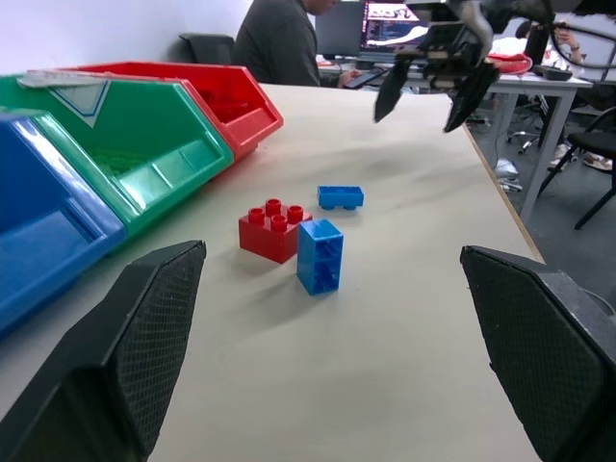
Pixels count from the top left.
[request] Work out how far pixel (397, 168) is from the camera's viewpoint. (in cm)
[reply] Roughly 37.0 centimetres.
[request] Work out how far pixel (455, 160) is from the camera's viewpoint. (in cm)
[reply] Roughly 39.2 centimetres.
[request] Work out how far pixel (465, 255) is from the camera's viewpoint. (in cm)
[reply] Roughly 10.1 centimetres.
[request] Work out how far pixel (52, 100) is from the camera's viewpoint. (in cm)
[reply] Roughly 31.1 centimetres.
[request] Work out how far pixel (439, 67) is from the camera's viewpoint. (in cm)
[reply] Roughly 36.7 centimetres.
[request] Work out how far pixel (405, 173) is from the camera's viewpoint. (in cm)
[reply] Roughly 35.8 centimetres.
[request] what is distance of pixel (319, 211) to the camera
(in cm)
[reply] Roughly 29.0 centimetres.
